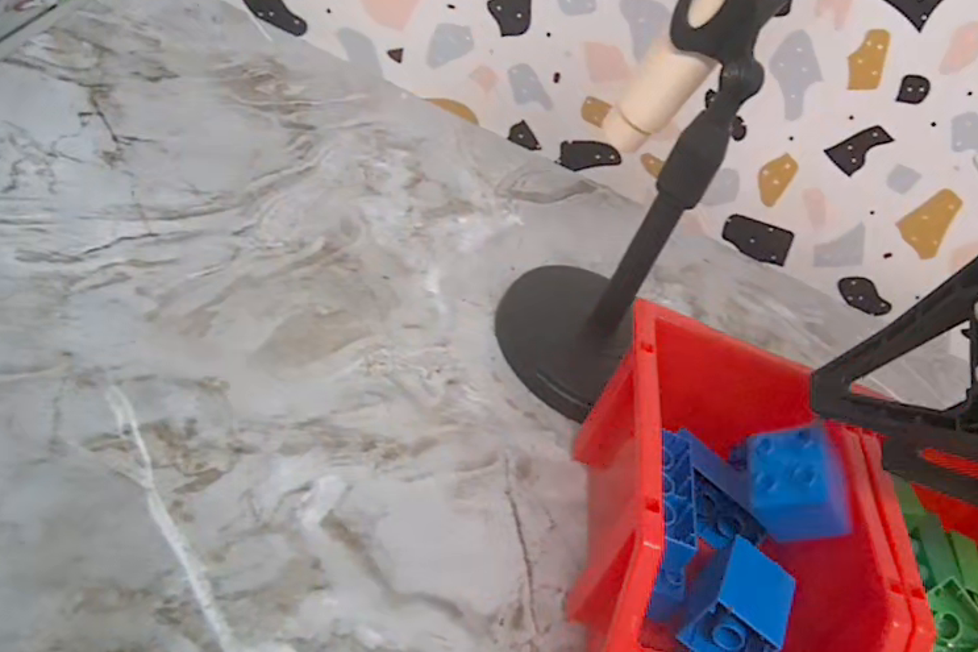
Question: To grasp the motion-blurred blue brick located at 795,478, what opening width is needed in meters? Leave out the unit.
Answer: 0.046

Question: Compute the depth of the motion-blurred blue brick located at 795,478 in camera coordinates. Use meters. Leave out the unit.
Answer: 0.410

